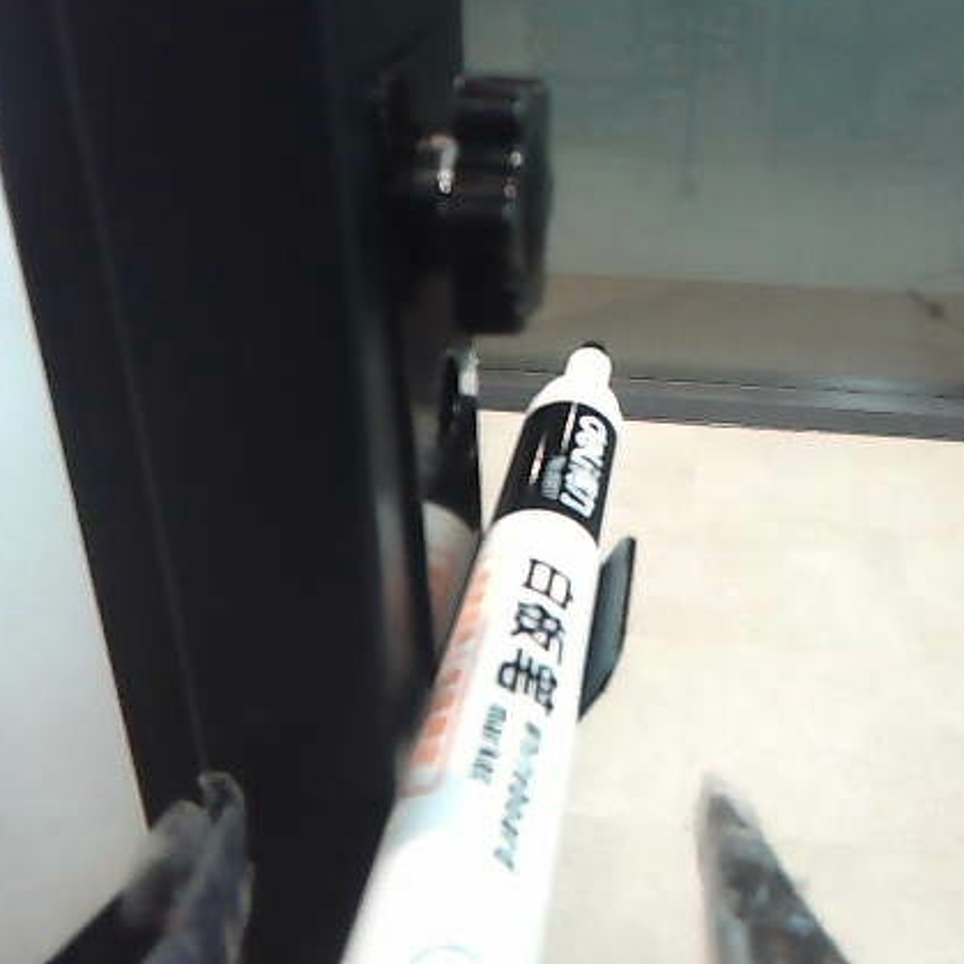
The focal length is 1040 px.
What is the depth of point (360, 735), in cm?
9.6
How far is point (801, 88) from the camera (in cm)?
139.8
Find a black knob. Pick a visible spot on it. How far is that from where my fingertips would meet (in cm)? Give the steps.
Where the fingertips would meet: at (472, 815), depth ≈ 9.6 cm
Black knob: at (482, 171), depth ≈ 7.9 cm
Ahead = object depth - fingertip depth = 7.9 - 9.6 = -1.7 cm
Right of the fingertips ≈ 0.2 cm
Down from the fingertips ≈ -5.5 cm
Distance = sqrt(ahead^2 + right^2 + down^2) = sqrt((-1.7)^2 + 0.2^2 + (-5.5)^2) = 5.8 cm
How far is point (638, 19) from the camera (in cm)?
137.2
